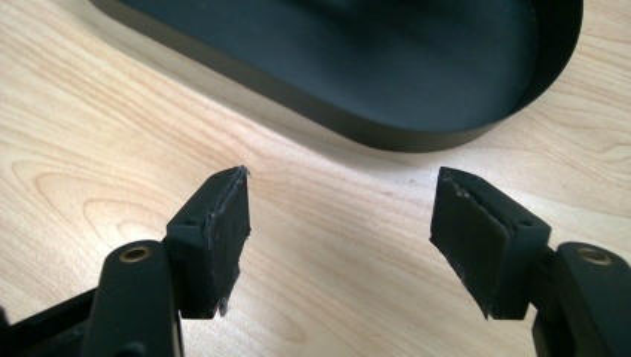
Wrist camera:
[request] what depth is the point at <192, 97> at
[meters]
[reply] 0.173 m
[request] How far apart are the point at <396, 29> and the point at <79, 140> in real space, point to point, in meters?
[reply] 0.180 m
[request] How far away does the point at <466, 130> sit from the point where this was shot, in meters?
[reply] 0.139 m
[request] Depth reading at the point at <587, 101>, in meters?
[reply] 0.173 m
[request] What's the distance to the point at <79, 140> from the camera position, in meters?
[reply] 0.167 m
